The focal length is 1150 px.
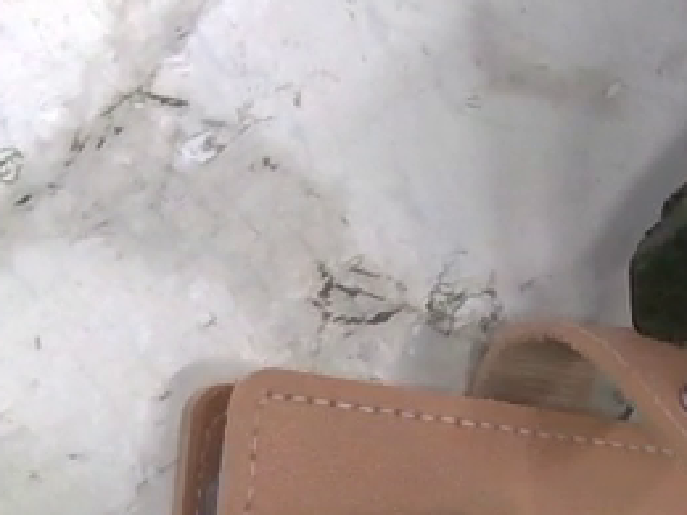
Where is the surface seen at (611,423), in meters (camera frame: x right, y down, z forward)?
(0.037, 0.023, 0.156)

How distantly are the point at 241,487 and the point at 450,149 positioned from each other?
0.059m

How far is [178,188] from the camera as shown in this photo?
0.153 metres

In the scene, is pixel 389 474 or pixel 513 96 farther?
pixel 513 96

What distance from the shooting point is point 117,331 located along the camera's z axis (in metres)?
0.150

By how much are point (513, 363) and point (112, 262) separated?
5.5 centimetres

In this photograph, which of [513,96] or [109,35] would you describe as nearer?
[109,35]

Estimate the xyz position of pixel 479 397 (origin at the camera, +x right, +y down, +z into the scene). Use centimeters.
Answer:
(2.0, 2.0, 16.3)

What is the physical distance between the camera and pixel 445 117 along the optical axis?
169 millimetres

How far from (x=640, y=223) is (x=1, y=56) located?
0.311ft

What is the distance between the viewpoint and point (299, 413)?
0.143 meters

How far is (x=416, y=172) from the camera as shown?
6.55 inches

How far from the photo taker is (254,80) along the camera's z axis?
158 mm

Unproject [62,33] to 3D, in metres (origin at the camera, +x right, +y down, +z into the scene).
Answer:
(-0.033, -0.026, 0.149)

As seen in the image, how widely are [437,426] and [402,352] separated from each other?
0.018m

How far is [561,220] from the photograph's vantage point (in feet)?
0.575

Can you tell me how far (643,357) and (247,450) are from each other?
55 mm

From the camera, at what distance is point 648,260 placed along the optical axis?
148 millimetres

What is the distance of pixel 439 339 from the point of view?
16.7 cm

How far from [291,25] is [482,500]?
0.223 ft
